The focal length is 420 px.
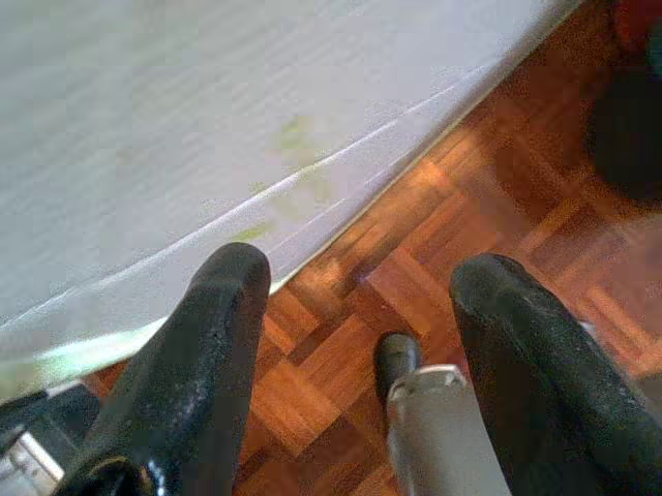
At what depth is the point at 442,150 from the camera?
672 mm

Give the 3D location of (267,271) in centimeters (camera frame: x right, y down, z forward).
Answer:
(-1.7, 0.6, 10.7)

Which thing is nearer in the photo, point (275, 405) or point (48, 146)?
point (48, 146)

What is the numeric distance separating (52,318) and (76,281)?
22 mm

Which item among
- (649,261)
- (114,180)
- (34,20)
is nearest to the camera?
(34,20)

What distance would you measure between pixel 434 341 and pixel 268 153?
1.828 feet

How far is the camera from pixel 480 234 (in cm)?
66.9

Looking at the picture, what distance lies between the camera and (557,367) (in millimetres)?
63

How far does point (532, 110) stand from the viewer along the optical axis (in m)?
0.676

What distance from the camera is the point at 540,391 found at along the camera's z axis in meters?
0.065

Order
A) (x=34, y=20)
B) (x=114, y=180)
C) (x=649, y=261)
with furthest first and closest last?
(x=649, y=261)
(x=114, y=180)
(x=34, y=20)

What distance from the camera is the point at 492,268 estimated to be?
3.58 inches

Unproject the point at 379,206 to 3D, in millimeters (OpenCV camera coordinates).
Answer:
(73, -68, 670)

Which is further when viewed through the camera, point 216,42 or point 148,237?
point 148,237

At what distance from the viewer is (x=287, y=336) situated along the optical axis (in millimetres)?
675

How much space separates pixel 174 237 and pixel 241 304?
10.2cm

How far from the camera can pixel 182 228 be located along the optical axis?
6.53 inches

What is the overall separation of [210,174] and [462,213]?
58.1 centimetres

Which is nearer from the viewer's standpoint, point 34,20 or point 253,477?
point 34,20

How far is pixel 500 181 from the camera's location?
67.0 centimetres

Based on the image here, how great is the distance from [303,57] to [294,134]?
4.5 cm

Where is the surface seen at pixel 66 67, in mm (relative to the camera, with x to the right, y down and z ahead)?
(-48, -32, 73)

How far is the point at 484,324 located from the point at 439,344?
0.605 m
